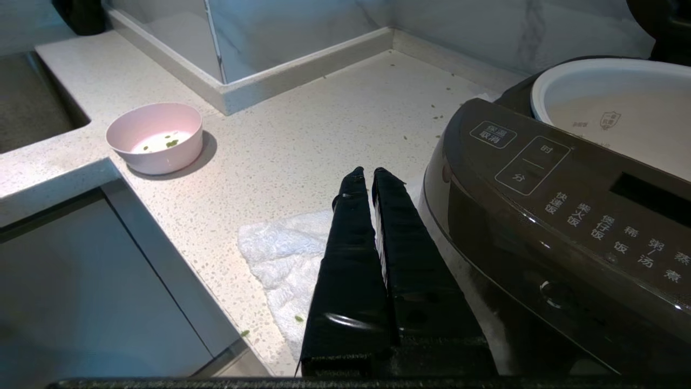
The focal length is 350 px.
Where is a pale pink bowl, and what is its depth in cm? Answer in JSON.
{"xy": [155, 135], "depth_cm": 49.7}
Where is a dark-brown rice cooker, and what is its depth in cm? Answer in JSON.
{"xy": [567, 216], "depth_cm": 15.2}
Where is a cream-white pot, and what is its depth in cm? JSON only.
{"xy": [610, 92], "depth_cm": 34.2}
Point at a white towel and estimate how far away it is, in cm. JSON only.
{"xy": [280, 254], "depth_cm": 35.1}
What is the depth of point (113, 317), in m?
0.64
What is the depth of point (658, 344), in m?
0.13
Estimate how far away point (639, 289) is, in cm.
13.0
